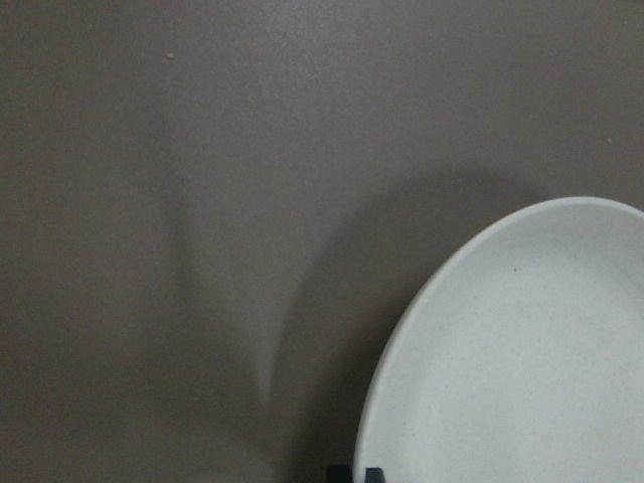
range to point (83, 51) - 15.4 cm
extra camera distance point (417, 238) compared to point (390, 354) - 4.4 cm
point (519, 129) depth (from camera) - 23.8 cm
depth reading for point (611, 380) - 21.4 cm
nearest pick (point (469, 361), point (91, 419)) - point (91, 419)
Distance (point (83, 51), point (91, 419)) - 11.9 cm
